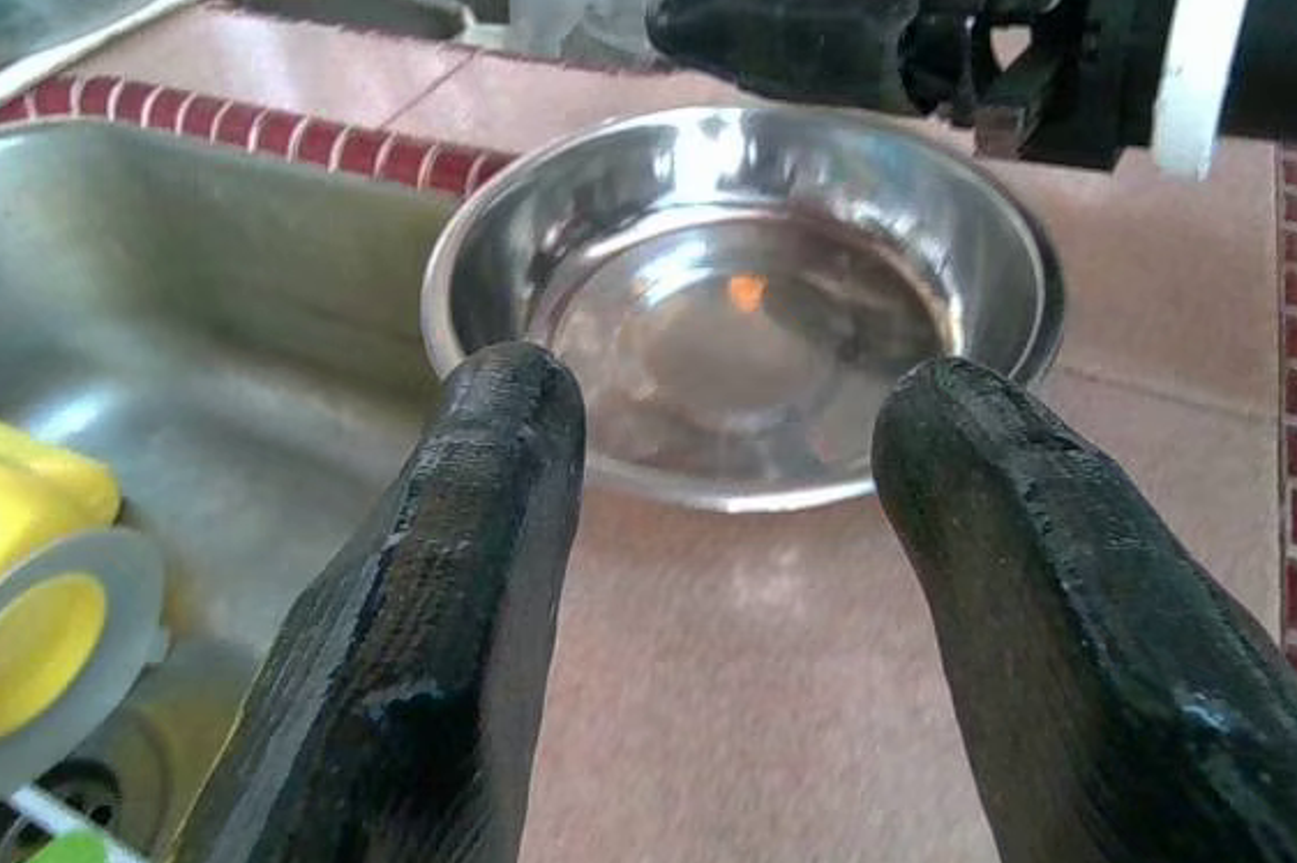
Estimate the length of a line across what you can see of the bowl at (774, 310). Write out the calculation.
Real span ≈ 15.3 cm
Opposite edges: (423, 310), (1062, 310)
Span in the image = 1062 - 423 = 639 px
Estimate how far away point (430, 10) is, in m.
0.593
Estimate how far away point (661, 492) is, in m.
0.181
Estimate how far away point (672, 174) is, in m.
0.259
